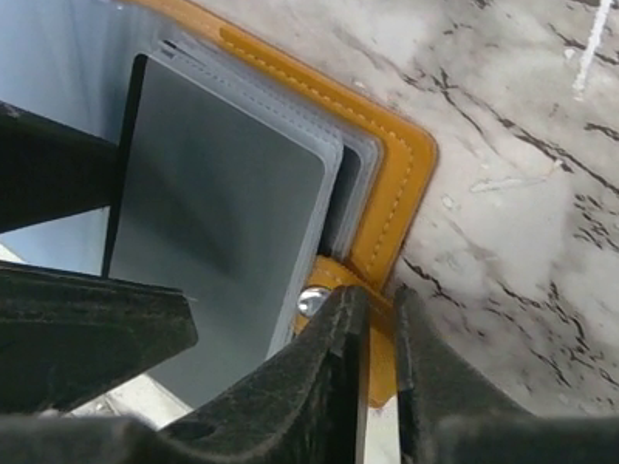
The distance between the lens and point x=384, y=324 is 15.6 cm.
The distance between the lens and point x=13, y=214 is 16.7 cm.
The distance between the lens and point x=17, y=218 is 16.9 cm.
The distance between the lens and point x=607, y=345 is 12.9 cm.
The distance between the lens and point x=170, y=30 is 16.4 cm.
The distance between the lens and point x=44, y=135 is 15.8 cm.
